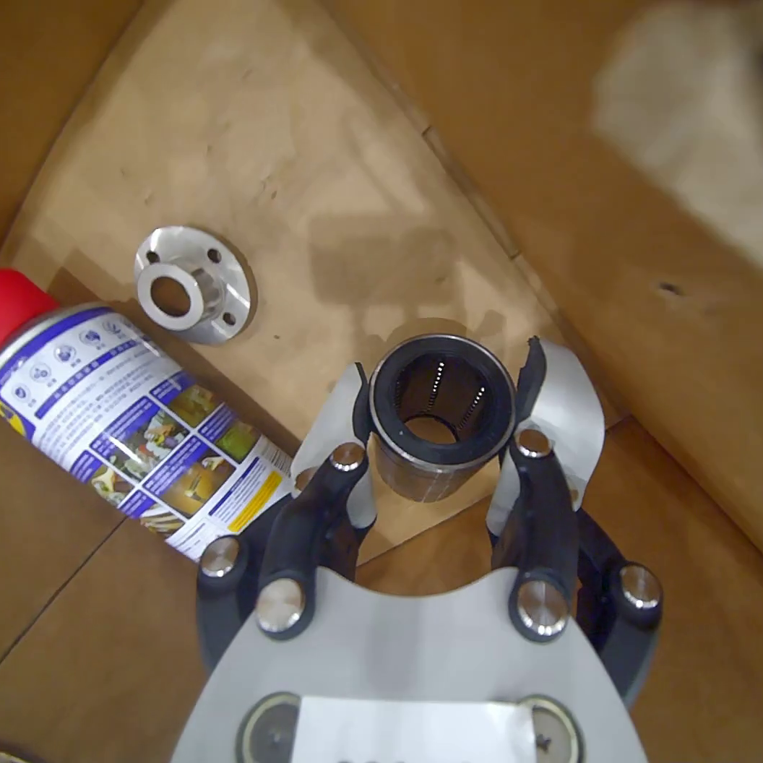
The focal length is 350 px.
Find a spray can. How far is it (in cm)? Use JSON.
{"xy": [80, 382], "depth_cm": 13.0}
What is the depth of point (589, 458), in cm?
8.4
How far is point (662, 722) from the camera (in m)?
0.091
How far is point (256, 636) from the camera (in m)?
0.056
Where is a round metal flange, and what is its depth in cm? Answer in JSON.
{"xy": [202, 266], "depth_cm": 15.7}
